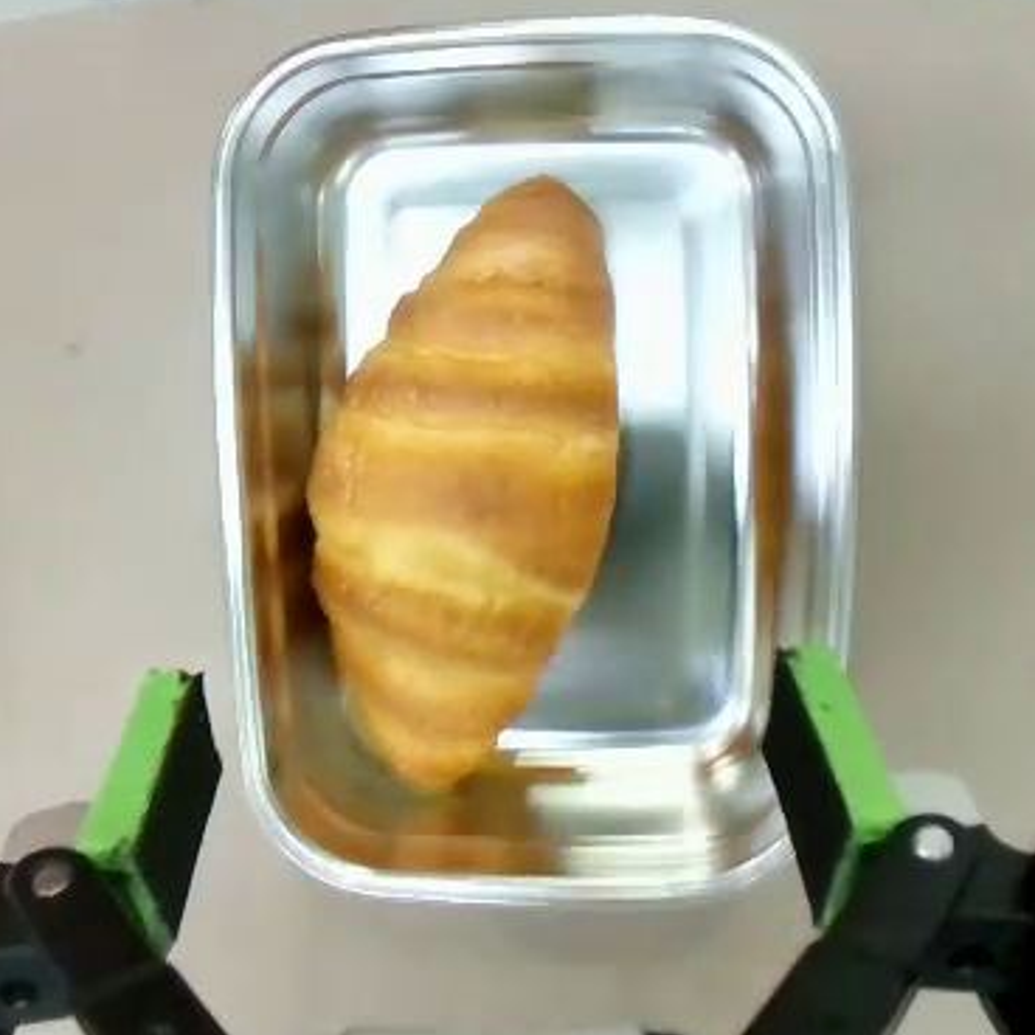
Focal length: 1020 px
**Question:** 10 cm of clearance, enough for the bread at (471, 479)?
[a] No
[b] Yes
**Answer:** [b] Yes

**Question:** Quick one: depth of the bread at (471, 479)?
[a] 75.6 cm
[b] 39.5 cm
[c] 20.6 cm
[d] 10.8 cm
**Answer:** [c] 20.6 cm

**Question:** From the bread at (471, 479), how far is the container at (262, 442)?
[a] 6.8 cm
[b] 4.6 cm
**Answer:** [b] 4.6 cm

